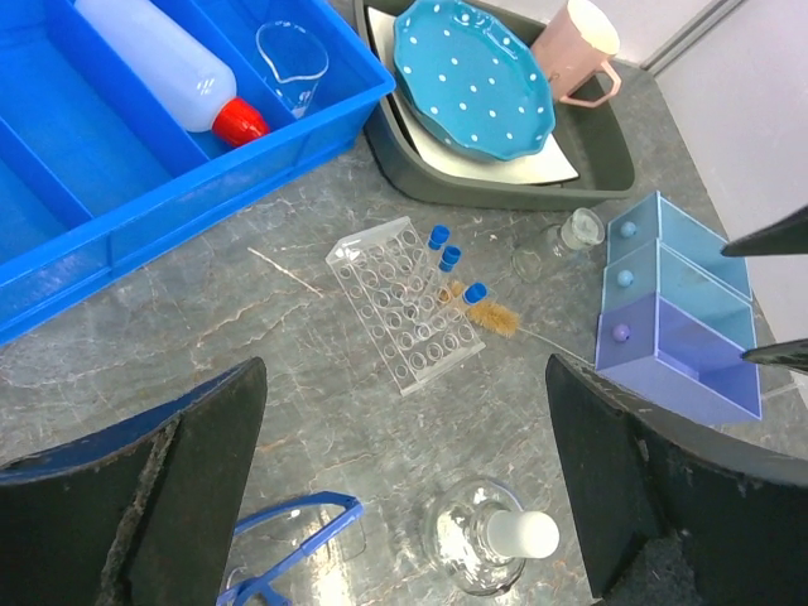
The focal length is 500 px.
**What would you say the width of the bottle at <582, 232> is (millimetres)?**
Just about 38 mm.

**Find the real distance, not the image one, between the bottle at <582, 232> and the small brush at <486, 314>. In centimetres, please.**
Straight line: 11.6 cm.

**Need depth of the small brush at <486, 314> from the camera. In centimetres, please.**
45.5 cm, roughly.

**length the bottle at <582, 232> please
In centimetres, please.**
close to 9.7 cm

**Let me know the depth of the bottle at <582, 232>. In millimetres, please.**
Depth: 454 mm.

